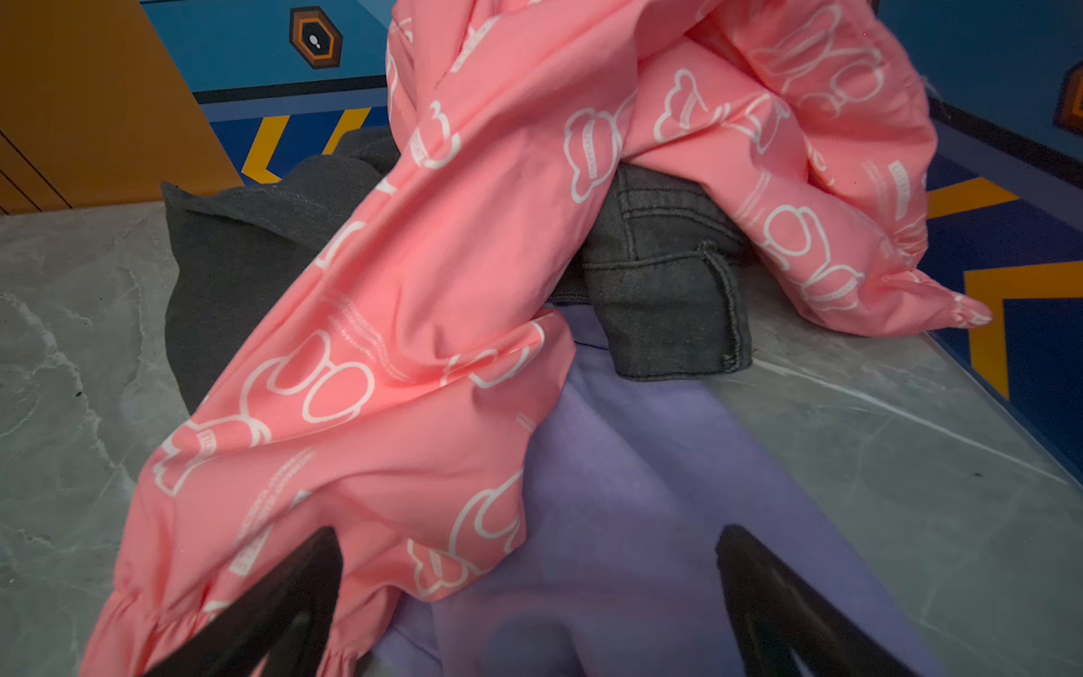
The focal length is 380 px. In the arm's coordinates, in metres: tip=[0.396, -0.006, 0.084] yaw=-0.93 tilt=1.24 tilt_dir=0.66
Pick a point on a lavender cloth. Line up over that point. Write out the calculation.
Lavender cloth: at (629, 461)
Where the gripper would land: (534, 593)
Offset right in the image ≈ 0.038 m
Offset up in the image ≈ 0.038 m
Image right, in the arm's axes = (cos(yaw), sin(yaw)) = (cos(-0.93), sin(-0.93)) = (0.598, -0.802)
Image up, in the arm's axes = (-sin(yaw), cos(yaw)) = (0.802, 0.598)
Move = offset right × image right + offset up × image up = 0.038 × (0.598, -0.802) + 0.038 × (0.802, 0.598) = (0.053, -0.008) m
Goal = tip + move = (0.396, -0.006) + (0.053, -0.008) = (0.449, -0.014) m
Length of the move = √(0.053² + (-0.008)²) = 0.054 m
Lined up before the move (within 0.02 m)? 0.054 ≥ 0.02, so no
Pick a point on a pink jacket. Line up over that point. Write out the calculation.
Pink jacket: at (362, 424)
Where the gripper would land: (534, 593)
Offset right in the image ≈ -0.050 m
Offset up in the image ≈ 0.033 m
Image right, in the arm's axes = (cos(yaw), sin(yaw)) = (cos(-0.93), sin(-0.93)) = (0.598, -0.802)
Image up, in the arm's axes = (-sin(yaw), cos(yaw)) = (0.802, 0.598)
Move = offset right × image right + offset up × image up = -0.050 × (0.598, -0.802) + 0.033 × (0.802, 0.598) = (-0.003, 0.060) m
Goal = tip + move = (0.396, -0.006) + (-0.003, 0.060) = (0.393, 0.054) m
Length of the move = √((-0.003)² + 0.060²) = 0.060 m
Lined up before the move (within 0.02 m)? 0.060 ≥ 0.02, so no
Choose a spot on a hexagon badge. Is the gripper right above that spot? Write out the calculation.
Hexagon badge: at (313, 34)
Where the gripper would land: (534, 593)
Offset right in the image ≈ -0.190 m
Offset up in the image ≈ 0.390 m
Image right, in the arm's axes = (cos(yaw), sin(yaw)) = (cos(-0.93), sin(-0.93)) = (0.598, -0.802)
Image up, in the arm's axes = (-sin(yaw), cos(yaw)) = (0.802, 0.598)
Move = offset right × image right + offset up × image up = -0.190 × (0.598, -0.802) + 0.390 × (0.802, 0.598) = (0.199, 0.386) m
Goal = tip + move = (0.396, -0.006) + (0.199, 0.386) = (0.595, 0.380) m
Length of the move = √(0.199² + 0.386²) = 0.434 m
Lined up (within 0.02 m)? 0.434 ≥ 0.02, so no
